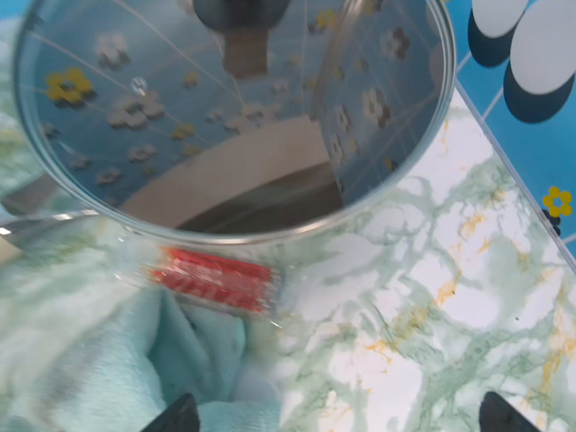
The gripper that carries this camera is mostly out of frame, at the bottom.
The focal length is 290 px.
| the cloth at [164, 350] left-right relation to gripper | Left |
| TCP to the cream-handled pan at [15, 222] along tool axis | 8.8cm |
| remaining fingertip advance to the cloth | 9.4cm |
| sideways and up-down TCP shift to the cream-handled pan at [15, 222] | Left: 18.1cm, up: 2.6cm |
